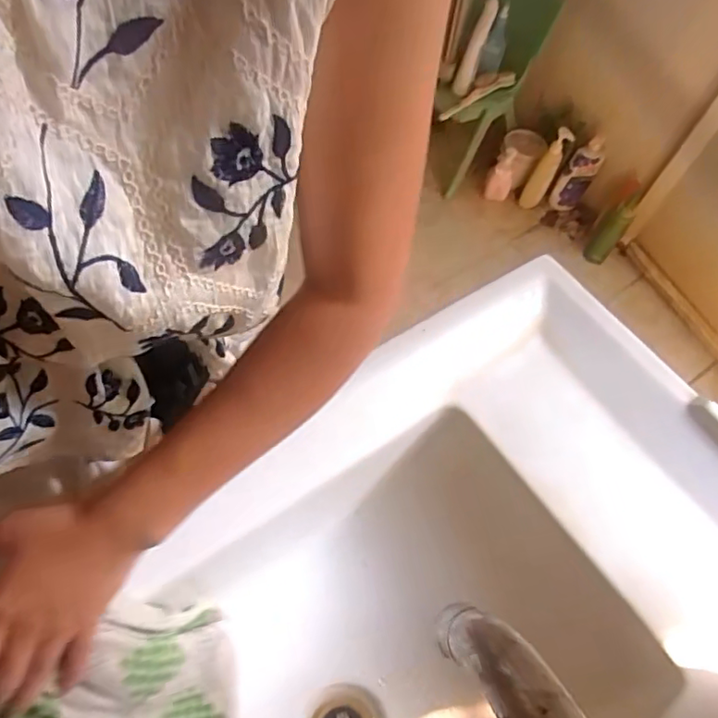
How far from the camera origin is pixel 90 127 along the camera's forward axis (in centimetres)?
20.2

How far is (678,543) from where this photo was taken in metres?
0.483

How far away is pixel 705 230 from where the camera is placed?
1683 mm

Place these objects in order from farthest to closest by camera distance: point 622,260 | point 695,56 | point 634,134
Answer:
point 622,260
point 634,134
point 695,56

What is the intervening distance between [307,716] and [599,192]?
4.963 ft

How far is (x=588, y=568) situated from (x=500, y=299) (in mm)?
246

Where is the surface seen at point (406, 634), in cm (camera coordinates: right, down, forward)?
(4.3, 24.9, 53.1)

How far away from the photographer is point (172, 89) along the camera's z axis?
0.205 meters

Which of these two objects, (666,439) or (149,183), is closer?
(149,183)

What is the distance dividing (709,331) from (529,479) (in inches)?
51.36

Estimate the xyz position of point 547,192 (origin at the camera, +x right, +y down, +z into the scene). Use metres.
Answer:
(0.543, -0.479, 1.691)

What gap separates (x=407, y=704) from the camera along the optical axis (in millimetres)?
512

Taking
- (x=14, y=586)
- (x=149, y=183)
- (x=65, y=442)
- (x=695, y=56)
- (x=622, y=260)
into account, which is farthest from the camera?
(x=622, y=260)

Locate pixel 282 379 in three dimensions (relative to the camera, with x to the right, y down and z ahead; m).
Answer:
(-0.043, 0.012, 0.329)

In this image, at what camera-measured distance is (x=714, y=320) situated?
64.02 inches

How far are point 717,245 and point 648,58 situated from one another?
569 millimetres

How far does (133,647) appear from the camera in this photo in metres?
0.405

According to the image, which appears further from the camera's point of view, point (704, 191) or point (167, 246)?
point (704, 191)

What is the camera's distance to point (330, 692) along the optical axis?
1.705 ft

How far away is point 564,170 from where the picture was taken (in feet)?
5.352

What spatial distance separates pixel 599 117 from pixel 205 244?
61.29 inches

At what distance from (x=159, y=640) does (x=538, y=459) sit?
0.329m

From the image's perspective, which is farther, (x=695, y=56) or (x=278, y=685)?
(x=695, y=56)
